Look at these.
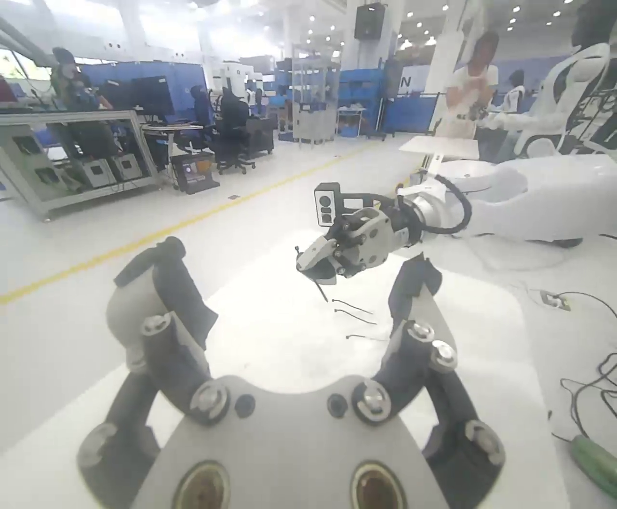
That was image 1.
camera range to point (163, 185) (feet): 10
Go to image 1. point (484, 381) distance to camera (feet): 1
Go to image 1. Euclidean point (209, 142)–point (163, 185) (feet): 3
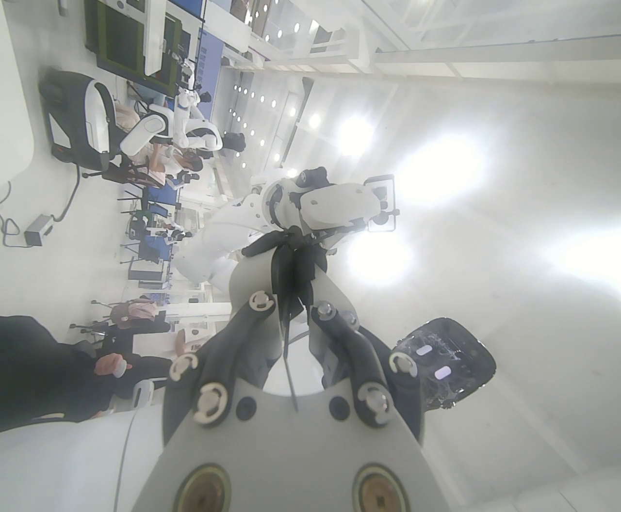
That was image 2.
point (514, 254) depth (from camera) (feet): 10
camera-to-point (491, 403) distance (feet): 10
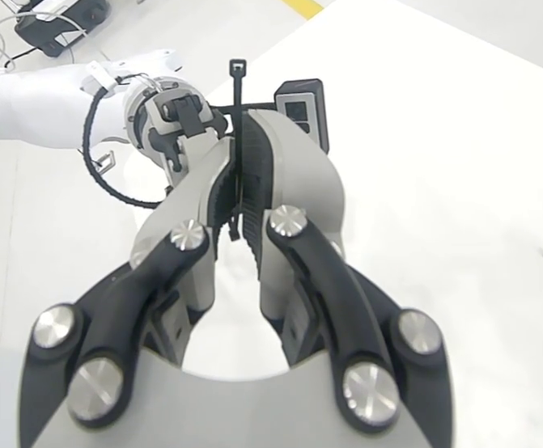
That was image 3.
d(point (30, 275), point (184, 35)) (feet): 5
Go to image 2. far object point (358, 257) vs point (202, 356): point (358, 257)
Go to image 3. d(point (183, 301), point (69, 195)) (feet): 7
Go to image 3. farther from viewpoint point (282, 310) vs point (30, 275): point (30, 275)
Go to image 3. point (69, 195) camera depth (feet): 6
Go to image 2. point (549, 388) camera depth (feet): 9
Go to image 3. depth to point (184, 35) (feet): 6
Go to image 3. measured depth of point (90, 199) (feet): 6
